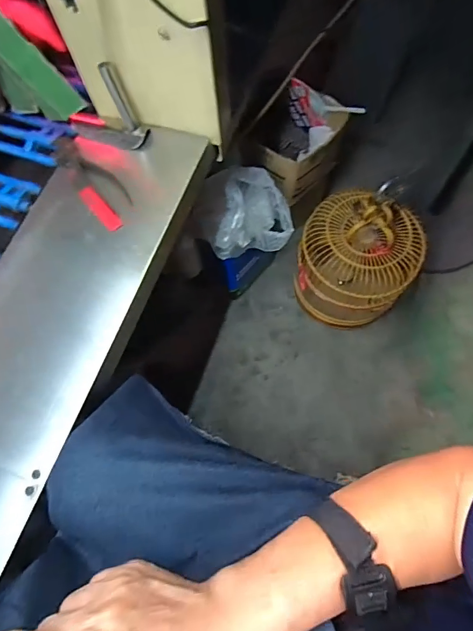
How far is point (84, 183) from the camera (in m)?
0.633
